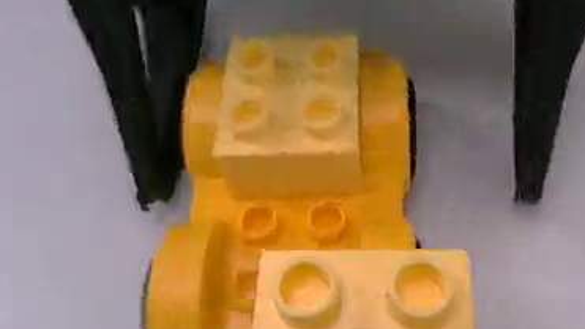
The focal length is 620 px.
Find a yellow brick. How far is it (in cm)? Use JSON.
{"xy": [287, 131], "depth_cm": 14.2}
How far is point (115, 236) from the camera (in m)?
0.172
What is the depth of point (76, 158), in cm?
18.8
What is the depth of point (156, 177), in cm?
16.7
